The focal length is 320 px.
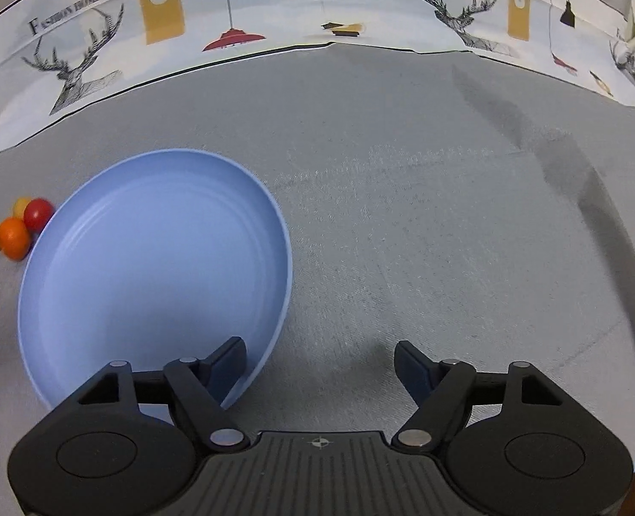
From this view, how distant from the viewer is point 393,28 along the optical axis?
35.5 cm

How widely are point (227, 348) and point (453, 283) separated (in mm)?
138

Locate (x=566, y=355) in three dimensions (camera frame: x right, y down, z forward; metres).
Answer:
(0.165, 0.063, 0.156)

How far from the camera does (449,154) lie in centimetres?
24.0

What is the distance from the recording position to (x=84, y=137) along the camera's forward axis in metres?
0.253

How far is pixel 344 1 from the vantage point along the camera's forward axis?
1.182 ft

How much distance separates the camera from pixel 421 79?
0.291m

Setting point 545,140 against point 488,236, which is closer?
point 488,236

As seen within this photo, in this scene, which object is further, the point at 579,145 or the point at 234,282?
the point at 579,145

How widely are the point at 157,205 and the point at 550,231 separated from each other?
11.74 inches

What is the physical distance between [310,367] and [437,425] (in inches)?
4.12

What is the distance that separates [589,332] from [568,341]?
0.027 metres

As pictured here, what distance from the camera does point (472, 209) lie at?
0.697 feet

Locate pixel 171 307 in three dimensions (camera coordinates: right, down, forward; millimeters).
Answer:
(-85, 28, 170)

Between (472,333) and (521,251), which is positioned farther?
(521,251)

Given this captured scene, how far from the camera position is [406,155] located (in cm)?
23.6

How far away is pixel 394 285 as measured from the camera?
0.182 meters

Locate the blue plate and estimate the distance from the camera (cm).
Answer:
(153, 265), 18.3 cm
